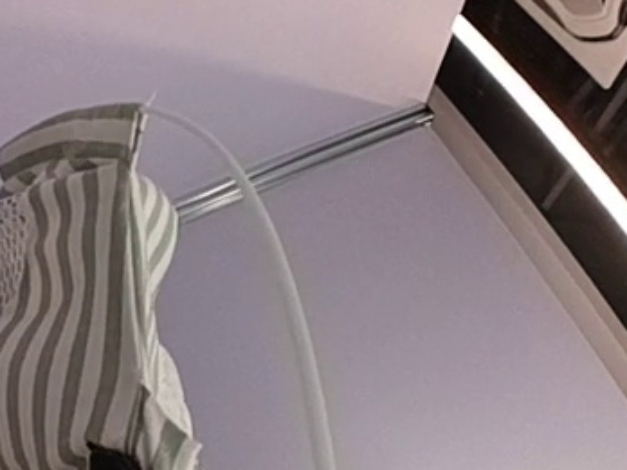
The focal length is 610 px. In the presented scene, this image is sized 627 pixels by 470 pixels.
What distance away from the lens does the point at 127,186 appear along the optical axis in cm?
22.0

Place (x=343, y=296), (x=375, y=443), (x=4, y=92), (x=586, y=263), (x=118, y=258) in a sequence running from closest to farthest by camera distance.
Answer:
(x=118, y=258), (x=4, y=92), (x=375, y=443), (x=343, y=296), (x=586, y=263)

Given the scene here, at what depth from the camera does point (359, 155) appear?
1052 millimetres

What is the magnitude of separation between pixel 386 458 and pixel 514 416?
0.202 meters

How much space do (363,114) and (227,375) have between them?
480 millimetres

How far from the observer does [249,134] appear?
90.3cm

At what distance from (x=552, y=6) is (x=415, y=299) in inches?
67.02

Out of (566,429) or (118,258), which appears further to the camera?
(566,429)

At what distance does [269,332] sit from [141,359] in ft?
2.246

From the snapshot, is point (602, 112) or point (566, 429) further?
point (602, 112)

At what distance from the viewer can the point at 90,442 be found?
18.5cm

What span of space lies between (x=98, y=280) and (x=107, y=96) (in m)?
0.536

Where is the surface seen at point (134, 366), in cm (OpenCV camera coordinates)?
(-5.9, 4.3, 19.4)

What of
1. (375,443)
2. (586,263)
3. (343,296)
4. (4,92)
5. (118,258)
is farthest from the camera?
(586,263)

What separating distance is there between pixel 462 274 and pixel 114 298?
0.804 meters

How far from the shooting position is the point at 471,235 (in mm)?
991

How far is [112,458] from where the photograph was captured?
0.586ft

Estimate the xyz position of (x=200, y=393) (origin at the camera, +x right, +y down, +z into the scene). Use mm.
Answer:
(-156, 216, 816)

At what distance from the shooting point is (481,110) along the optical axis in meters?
2.850

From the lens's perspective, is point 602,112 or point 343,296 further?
point 602,112

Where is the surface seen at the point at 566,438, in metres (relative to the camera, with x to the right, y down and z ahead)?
(0.374, 0.300, 0.822)

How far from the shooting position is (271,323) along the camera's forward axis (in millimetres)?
881

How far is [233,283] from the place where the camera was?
0.908 meters
